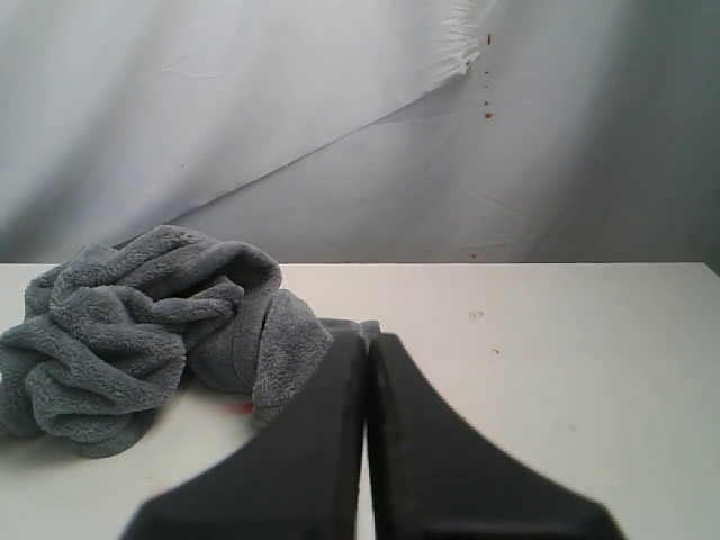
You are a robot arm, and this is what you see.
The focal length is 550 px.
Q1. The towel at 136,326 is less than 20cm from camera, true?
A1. No

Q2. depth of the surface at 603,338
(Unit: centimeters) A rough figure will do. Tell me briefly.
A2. Close to 53cm.

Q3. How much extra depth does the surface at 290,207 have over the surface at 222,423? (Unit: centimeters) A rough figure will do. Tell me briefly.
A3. Looks like 54cm.

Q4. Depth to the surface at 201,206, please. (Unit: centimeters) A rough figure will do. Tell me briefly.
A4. That's 99cm.

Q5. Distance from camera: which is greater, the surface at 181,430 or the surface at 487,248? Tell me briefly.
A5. The surface at 487,248 lies farther out.

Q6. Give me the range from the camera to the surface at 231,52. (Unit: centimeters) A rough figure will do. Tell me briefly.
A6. Approximately 87cm.

